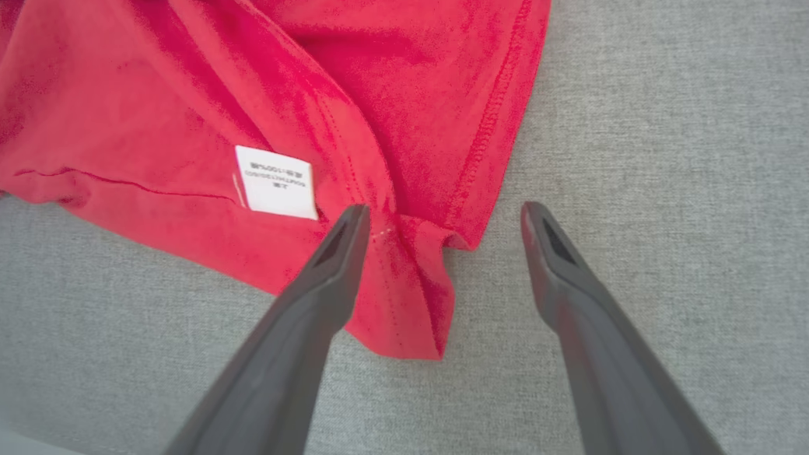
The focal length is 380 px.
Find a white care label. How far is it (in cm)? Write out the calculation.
Pixel: (275, 173)
Opposite edges: (241, 177), (313, 188)
Span in the image = √((313 − 241)² + (188 − 177)²) = 73 px
Real span ≈ 2.7 cm
Depth = focal length × real span / span in the image = 380 × 2.7 / 73 = 14.1 cm
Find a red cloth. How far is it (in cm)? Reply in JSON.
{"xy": [348, 61], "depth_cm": 16.7}
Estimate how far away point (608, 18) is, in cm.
15.7
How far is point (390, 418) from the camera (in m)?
0.148
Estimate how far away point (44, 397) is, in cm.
17.2
